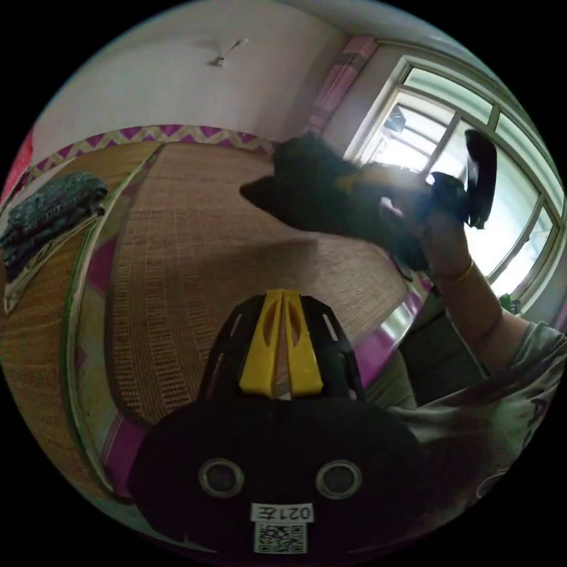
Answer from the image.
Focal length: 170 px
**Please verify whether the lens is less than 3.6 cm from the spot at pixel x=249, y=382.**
No

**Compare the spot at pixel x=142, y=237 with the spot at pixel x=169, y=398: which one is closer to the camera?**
The spot at pixel x=169, y=398 is closer to the camera.

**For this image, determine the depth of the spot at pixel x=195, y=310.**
About 23.6 cm from the camera.

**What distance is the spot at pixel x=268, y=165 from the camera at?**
I'd say 131.7 cm.

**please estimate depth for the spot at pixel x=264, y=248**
40.6 cm or so.

